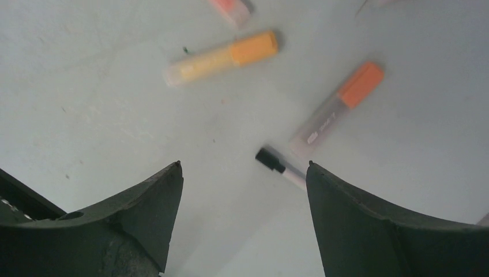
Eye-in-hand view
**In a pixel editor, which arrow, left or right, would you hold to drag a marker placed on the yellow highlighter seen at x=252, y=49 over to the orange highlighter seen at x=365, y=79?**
Right.

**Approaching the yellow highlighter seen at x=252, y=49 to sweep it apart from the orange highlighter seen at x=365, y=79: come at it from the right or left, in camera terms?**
Right.

